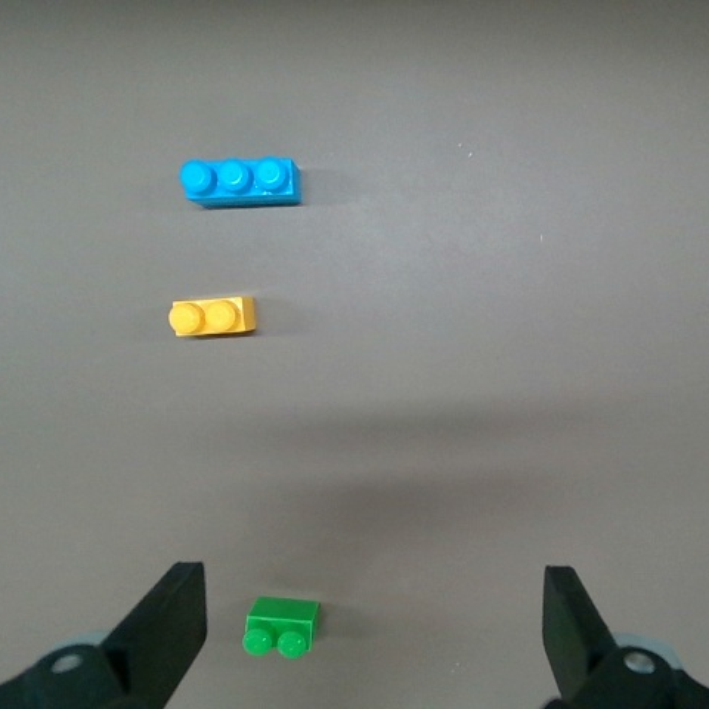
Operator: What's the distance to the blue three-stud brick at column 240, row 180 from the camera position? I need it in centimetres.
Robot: 48.4
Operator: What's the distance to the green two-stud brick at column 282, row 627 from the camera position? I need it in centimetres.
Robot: 53.3
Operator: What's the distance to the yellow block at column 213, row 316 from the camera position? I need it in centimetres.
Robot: 49.6
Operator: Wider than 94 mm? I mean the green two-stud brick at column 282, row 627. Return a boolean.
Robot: False
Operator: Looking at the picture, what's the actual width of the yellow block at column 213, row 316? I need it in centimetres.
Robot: 3.2
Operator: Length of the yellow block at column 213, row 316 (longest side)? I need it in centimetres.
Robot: 7.3
